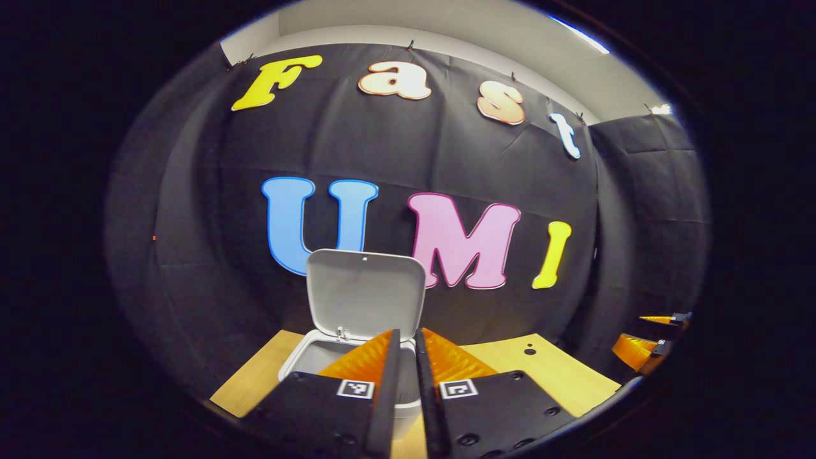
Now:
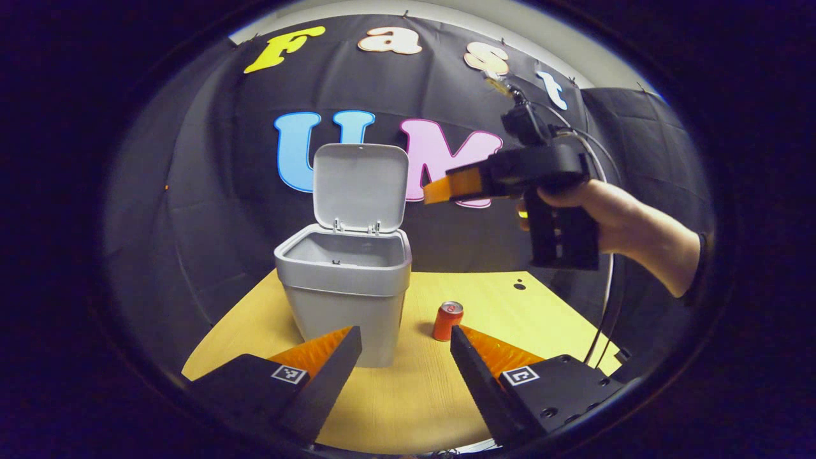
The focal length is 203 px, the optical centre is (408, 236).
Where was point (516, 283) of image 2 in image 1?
[526, 348]
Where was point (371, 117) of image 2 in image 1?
[374, 190]
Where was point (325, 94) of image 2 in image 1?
[320, 154]
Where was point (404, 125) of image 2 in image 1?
[412, 201]
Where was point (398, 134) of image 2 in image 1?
[405, 211]
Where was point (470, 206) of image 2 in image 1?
[483, 288]
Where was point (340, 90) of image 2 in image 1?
[337, 149]
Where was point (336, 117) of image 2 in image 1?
[333, 188]
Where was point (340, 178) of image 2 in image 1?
[341, 287]
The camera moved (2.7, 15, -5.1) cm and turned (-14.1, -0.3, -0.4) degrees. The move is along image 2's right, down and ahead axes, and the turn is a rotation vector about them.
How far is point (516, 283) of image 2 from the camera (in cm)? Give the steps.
Same point in image 1: (526, 348)
Lens distortion: too large to triangulate
Depth ≈ 79.5 cm
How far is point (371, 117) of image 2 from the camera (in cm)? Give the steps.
Same point in image 1: (374, 190)
Lens distortion: too large to triangulate
Depth ≈ 51.8 cm
